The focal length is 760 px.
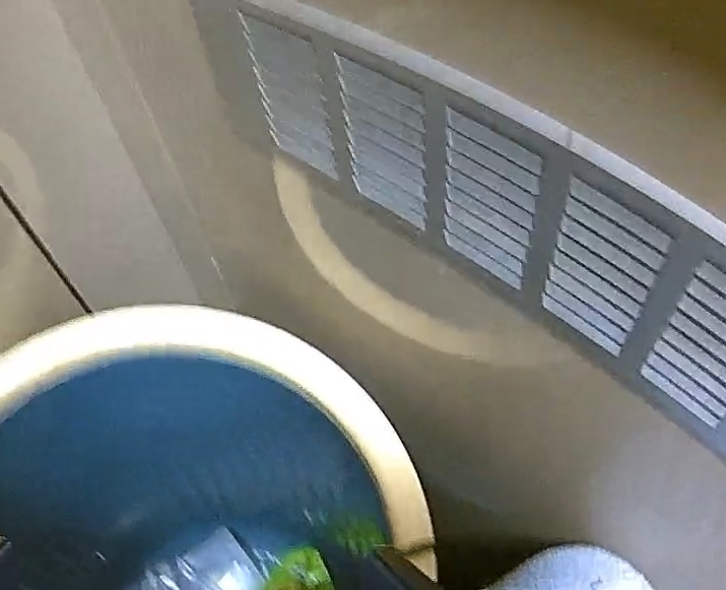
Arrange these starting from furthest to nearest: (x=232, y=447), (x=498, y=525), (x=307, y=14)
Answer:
(x=232, y=447), (x=498, y=525), (x=307, y=14)

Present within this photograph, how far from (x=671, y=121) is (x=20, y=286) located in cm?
34.5

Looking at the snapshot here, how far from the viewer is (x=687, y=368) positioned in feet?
0.680

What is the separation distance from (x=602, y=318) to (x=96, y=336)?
0.904 ft

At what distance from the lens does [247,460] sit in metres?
0.478

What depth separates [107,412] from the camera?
43.0 centimetres

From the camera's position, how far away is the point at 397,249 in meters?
0.286

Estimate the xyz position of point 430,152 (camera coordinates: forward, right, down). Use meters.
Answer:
(0.225, 0.021, -0.042)

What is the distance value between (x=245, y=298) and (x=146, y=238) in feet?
0.233

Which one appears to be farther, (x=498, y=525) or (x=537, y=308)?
(x=498, y=525)

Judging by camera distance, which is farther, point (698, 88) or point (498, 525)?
point (498, 525)

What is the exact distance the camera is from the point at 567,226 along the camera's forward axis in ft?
0.673

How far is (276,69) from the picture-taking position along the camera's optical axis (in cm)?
24.4

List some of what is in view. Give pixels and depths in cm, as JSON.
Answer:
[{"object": "grey louvred vent", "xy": [504, 197], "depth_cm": 21.7}]

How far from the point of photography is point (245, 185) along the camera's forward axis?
33.5 cm

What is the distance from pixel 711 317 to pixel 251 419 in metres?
0.305

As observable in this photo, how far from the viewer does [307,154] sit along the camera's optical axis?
277 millimetres

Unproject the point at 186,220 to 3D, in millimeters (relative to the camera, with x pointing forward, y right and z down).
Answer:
(429, -100, -43)
